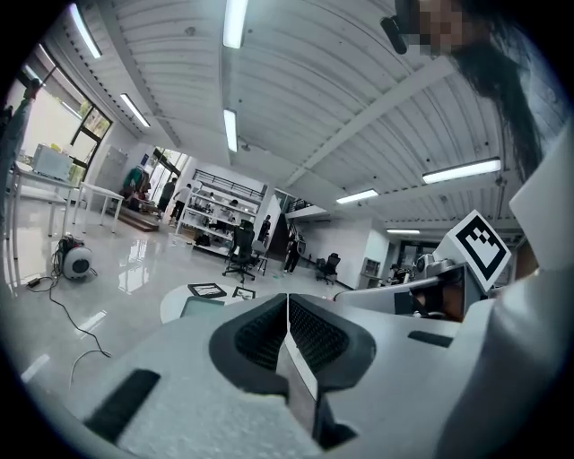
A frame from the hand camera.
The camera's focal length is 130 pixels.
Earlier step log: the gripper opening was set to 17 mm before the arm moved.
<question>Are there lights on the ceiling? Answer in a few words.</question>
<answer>Yes, several long lights.</answer>
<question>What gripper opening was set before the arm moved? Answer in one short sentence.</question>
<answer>The gripper opening was set to 17 mm.</answer>
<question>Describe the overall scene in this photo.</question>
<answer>A wide fisheye view shows a bright indoor workspace with a glossy pale floor, white tables, shelves and office chairs. Several people stand in the background, and someone is close to the camera at the upper right. Dark ribbed gripper fingers are at the bottom centre.</answer>
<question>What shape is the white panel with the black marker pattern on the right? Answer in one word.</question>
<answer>Square</answer>
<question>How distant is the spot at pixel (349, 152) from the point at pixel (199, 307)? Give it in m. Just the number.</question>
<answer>2.9</answer>
